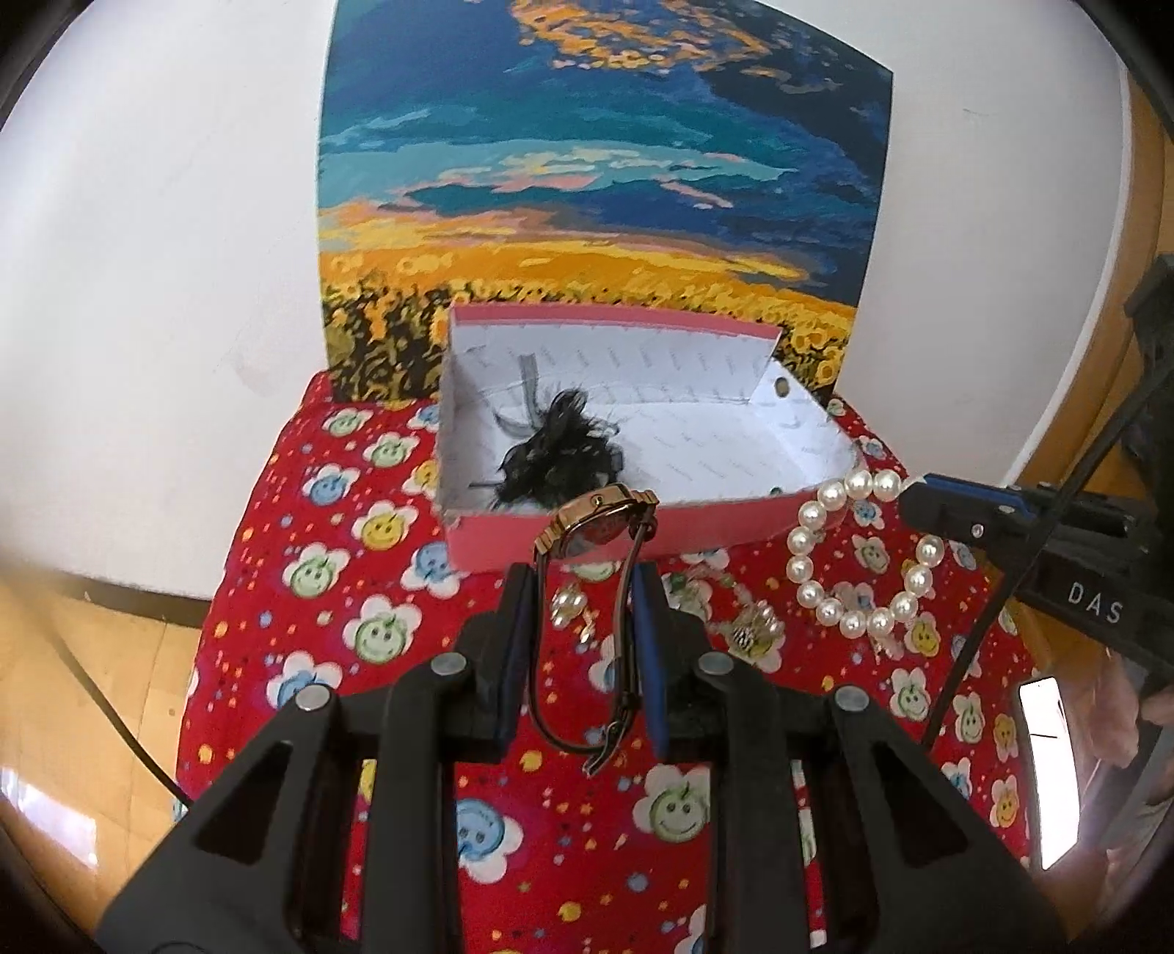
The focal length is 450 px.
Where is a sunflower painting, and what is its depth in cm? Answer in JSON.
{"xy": [658, 153], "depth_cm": 27.7}
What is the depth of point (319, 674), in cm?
17.6
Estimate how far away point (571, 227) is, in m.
0.305
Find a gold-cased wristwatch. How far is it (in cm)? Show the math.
Location: (601, 514)
Opposite edges: (542, 531), (656, 506)
Size in the image = √((656 - 542)² + (531 - 506)²) = 117 px
Actual size ≈ 3.4 cm
Depth = focal length × actual size / size in the image = 450 × 3.4 / 117 = 13.1 cm
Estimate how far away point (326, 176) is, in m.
0.243
